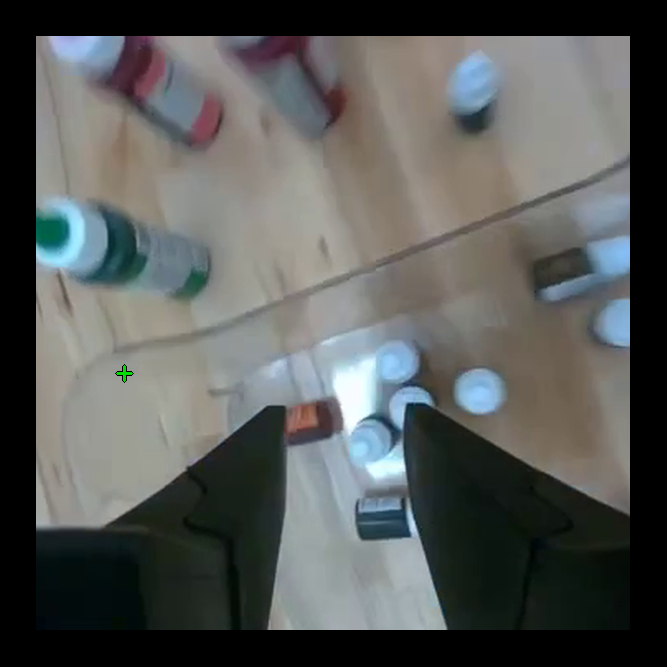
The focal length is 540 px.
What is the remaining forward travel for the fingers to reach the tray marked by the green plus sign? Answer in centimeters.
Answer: 18.7
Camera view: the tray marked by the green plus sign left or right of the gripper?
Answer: left
